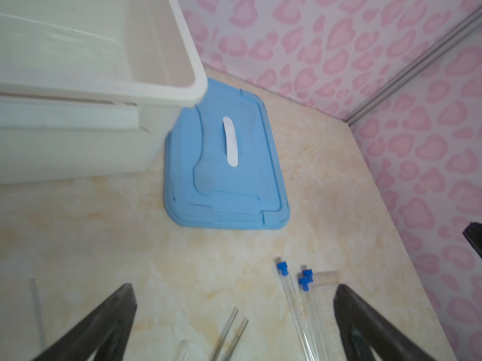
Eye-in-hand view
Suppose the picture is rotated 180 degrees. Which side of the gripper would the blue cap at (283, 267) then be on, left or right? left
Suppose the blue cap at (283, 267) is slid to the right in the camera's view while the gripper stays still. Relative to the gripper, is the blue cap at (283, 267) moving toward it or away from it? away from it
